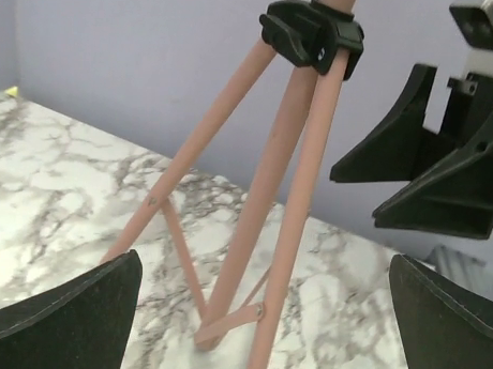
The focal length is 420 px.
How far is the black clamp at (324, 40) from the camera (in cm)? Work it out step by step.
True size ≈ 5.4 cm
Endpoints: (262, 14), (359, 55)
Size in the image = √((359 − 262)² + (55 − 14)²) = 105 px
Depth = focal length × true size / size in the image = 420 × 5.4 / 105 = 21.6 cm
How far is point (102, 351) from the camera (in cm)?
11.8
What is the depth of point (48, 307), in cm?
9.5
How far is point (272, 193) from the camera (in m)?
0.29
